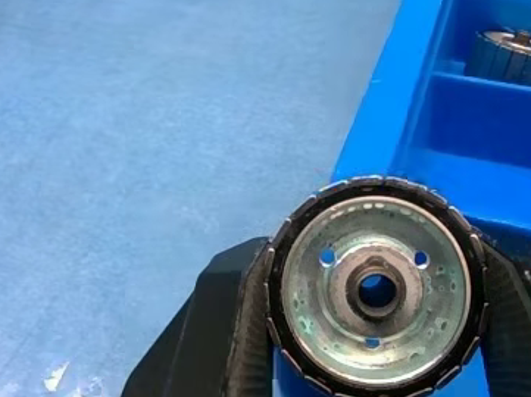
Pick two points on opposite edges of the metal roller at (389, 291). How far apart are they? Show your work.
Real span ≈ 3.2 cm
Endpoints: (268, 291), (483, 291)
Apparent span = 483 − 268 = 215 px
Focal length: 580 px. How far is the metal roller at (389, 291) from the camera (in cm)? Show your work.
Depth = focal length × real span ÷ apparent span = 580 × 3.2 ÷ 215 = 8.6 cm
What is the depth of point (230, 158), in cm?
22.4
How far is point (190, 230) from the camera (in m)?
0.20
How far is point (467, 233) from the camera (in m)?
0.09
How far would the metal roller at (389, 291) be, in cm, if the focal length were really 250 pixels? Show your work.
Depth = focal length × real span ÷ apparent span = 250 × 3.2 ÷ 215 = 3.7 cm
